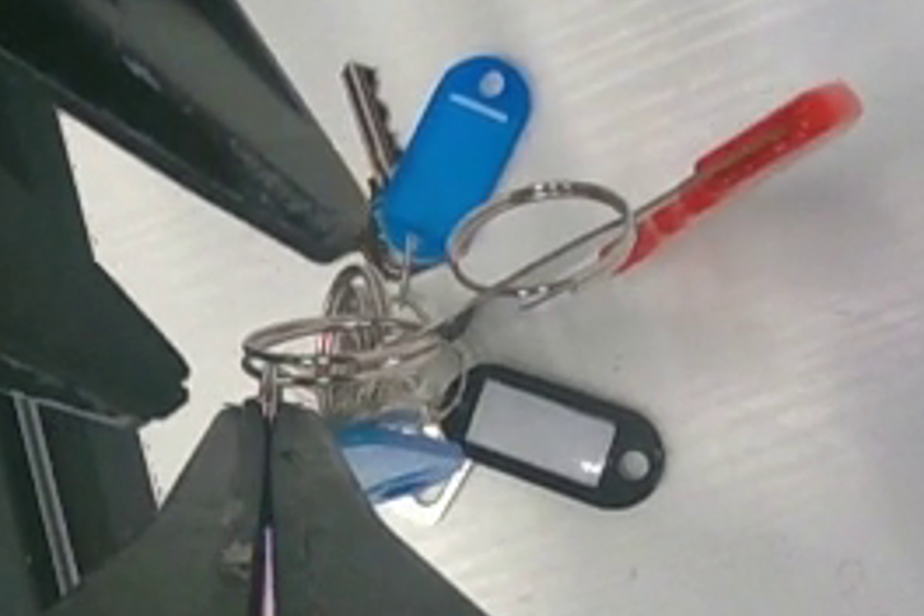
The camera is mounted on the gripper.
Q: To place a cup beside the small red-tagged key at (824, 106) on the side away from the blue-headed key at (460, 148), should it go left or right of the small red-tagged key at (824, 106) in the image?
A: right
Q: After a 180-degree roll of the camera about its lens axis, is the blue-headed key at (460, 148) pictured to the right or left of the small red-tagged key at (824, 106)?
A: right
